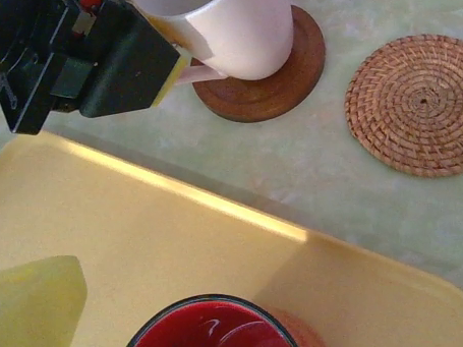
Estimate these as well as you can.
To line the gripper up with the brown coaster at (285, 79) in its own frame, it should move 0.3 in right and 1.1 in down.
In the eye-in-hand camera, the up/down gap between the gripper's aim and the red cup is 4.9 in down.
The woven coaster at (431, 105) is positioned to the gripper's right.
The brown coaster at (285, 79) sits 8.4 in from the gripper's fingertips.
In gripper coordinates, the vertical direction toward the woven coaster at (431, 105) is down.
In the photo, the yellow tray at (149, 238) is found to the left of the gripper.
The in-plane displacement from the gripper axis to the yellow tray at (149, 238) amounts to 3.5 in left and 4.7 in down.
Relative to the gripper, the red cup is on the left.
